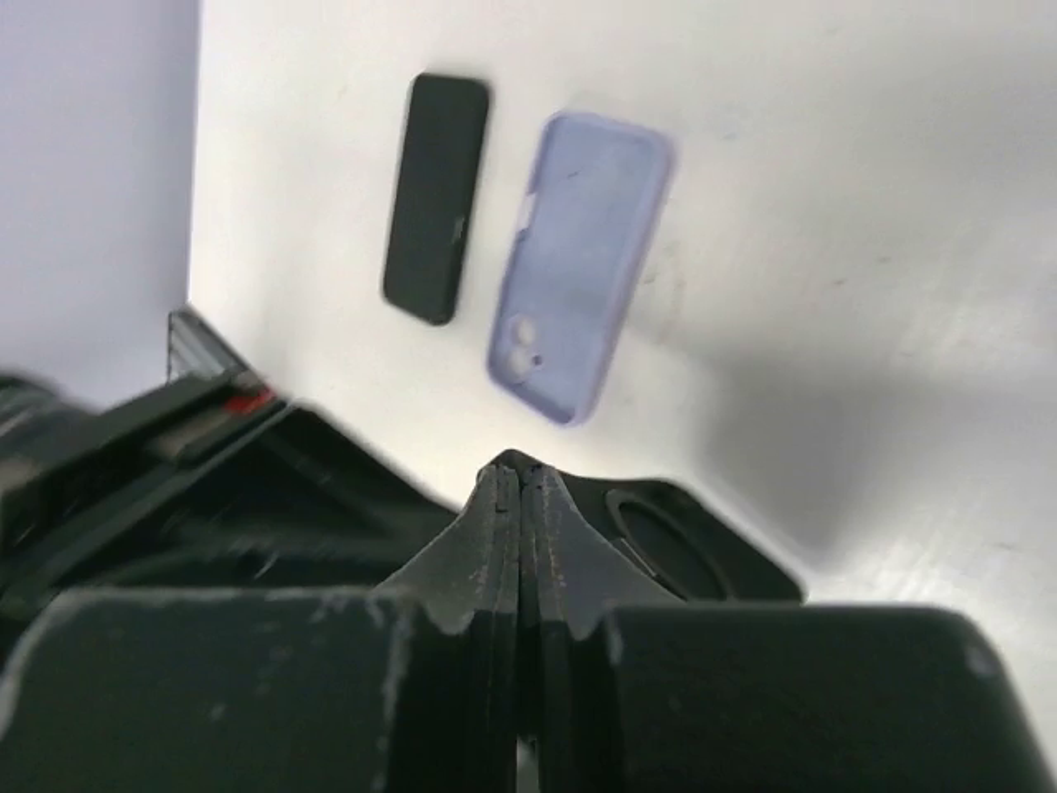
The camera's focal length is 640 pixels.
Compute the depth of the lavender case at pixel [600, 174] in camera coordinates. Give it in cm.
31.0 cm
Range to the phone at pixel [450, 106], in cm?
37.5 cm
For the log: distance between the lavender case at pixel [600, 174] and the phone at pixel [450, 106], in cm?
12.1 cm
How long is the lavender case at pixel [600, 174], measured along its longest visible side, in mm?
152 mm
